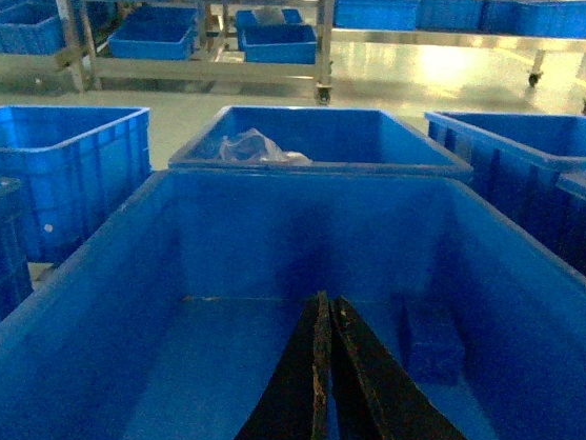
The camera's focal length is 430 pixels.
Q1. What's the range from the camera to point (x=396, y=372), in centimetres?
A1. 7.4 centimetres.

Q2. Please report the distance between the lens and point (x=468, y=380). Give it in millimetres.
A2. 387 millimetres.

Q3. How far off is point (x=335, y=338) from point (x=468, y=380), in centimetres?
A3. 35.4 centimetres.

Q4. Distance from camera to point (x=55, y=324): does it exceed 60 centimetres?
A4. No.

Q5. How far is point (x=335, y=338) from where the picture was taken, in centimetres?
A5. 9.1 centimetres.

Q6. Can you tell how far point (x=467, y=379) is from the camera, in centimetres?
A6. 39.0 centimetres.

